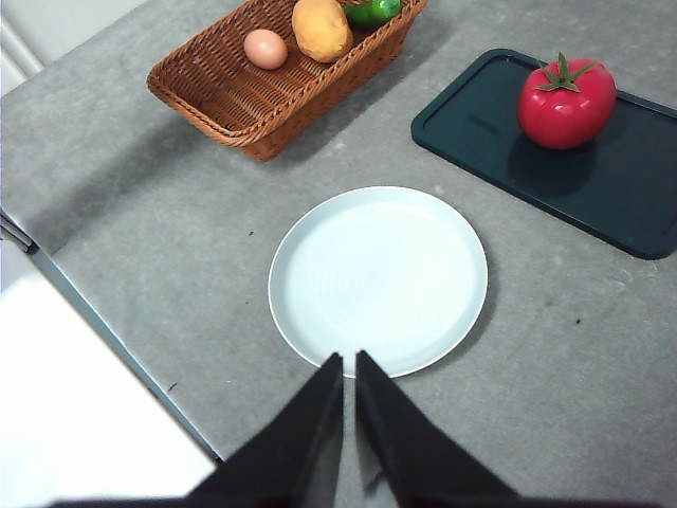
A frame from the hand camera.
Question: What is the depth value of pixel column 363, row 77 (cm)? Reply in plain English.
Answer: Pixel column 363, row 77 sits about 54.8 cm away.

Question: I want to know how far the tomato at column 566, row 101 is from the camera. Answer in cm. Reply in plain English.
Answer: About 40.2 cm from the camera.

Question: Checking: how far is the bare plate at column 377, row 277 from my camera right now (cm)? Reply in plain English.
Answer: About 41.7 cm from the camera.

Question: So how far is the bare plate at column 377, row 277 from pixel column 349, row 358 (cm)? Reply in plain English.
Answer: Approximately 7.6 cm.

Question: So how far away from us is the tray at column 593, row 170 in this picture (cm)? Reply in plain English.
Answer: Its depth is about 43.2 cm.

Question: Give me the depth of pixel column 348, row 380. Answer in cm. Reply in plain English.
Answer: Estimated at 37.4 cm.

